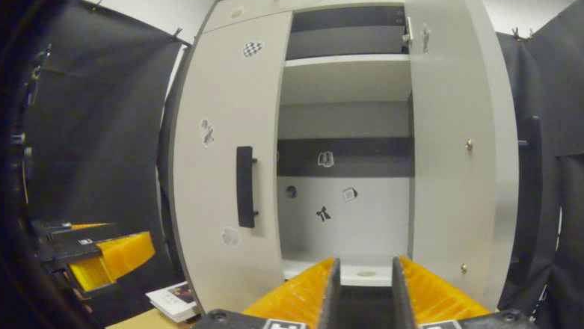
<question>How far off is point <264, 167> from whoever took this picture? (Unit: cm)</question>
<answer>40.6 centimetres</answer>
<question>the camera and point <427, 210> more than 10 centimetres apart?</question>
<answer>Yep</answer>
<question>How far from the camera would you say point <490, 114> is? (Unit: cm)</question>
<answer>9.1 centimetres</answer>
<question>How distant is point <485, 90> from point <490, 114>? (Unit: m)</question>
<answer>0.017 metres</answer>
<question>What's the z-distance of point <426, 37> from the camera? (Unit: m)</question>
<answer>0.210 metres</answer>
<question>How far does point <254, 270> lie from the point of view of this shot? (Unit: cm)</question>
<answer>41.8 centimetres</answer>
